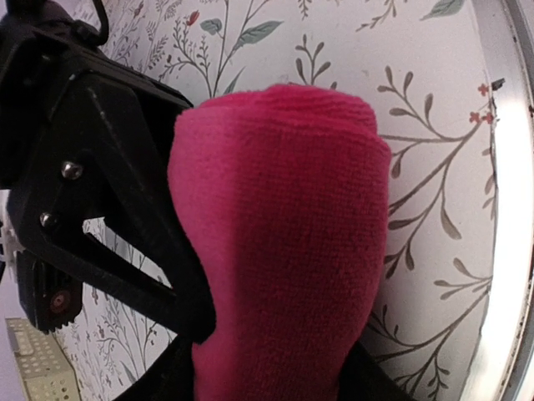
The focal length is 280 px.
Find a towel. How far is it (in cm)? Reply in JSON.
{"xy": [279, 169], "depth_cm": 5.5}
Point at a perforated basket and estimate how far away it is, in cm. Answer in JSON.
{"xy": [45, 371], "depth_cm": 25.4}
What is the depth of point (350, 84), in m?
0.099
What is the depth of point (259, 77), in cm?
12.4
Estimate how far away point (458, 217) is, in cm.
7.5
